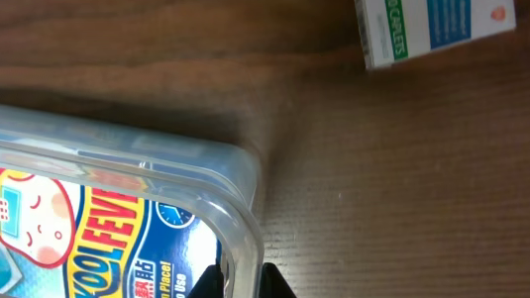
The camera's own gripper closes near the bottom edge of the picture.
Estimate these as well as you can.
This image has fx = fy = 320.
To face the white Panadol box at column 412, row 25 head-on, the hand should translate 7 centimetres to the right and 7 centimetres up.
